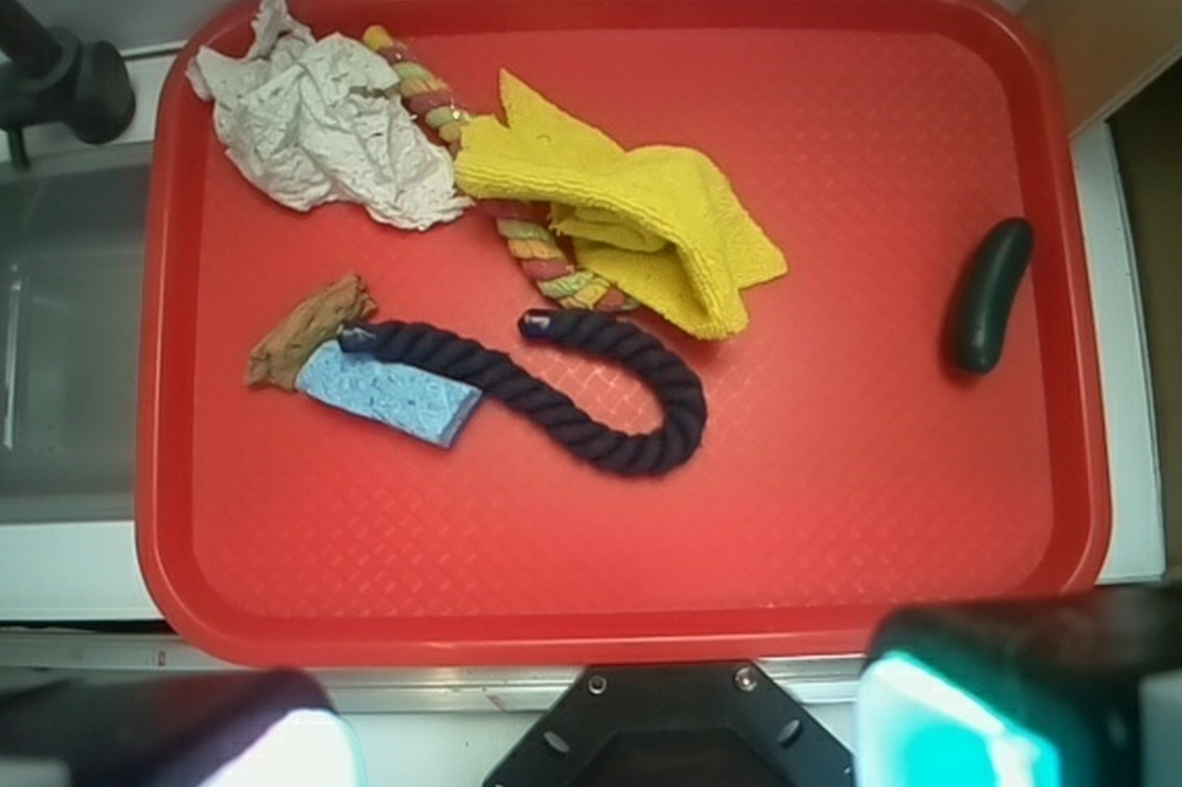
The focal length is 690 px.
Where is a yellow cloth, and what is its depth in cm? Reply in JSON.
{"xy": [656, 222], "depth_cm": 24.2}
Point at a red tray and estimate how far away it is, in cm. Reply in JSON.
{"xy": [880, 117], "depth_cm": 31.4}
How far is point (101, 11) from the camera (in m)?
0.29
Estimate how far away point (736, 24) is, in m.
0.32
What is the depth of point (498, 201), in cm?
29.4
